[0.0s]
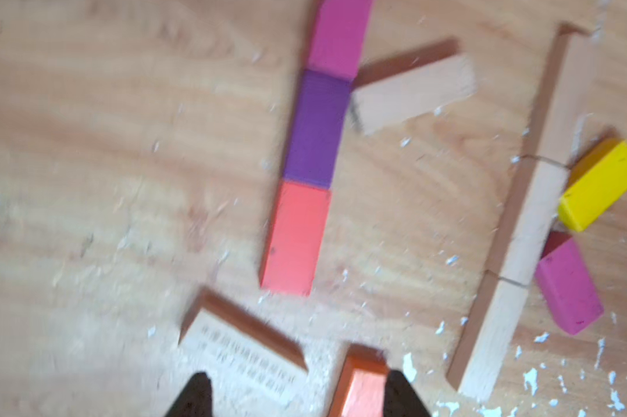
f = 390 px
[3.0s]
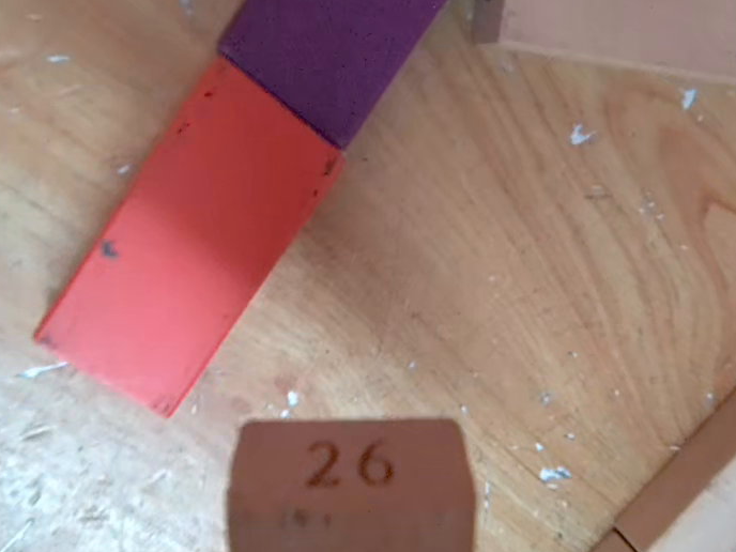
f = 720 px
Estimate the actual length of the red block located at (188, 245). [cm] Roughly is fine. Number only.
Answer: 6
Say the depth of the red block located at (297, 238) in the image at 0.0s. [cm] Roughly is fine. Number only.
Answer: 22
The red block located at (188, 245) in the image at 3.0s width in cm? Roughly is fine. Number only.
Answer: 3
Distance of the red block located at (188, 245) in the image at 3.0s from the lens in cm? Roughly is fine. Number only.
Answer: 14
